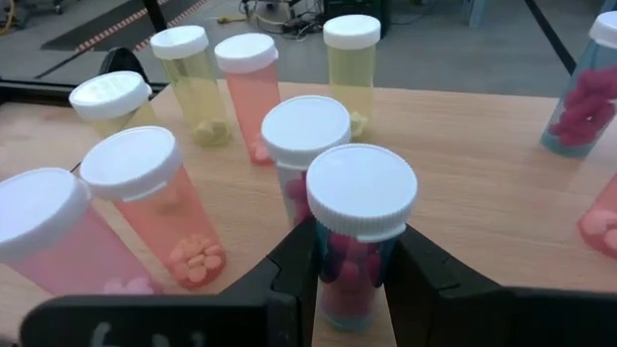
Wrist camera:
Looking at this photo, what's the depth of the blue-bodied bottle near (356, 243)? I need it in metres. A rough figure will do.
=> About 0.08 metres.
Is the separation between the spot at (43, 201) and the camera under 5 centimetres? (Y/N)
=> N.
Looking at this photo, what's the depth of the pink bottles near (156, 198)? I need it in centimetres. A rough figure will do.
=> About 10 centimetres.
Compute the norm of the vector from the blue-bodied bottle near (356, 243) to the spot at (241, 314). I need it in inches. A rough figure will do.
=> About 2 inches.
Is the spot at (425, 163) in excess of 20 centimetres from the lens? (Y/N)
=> N.
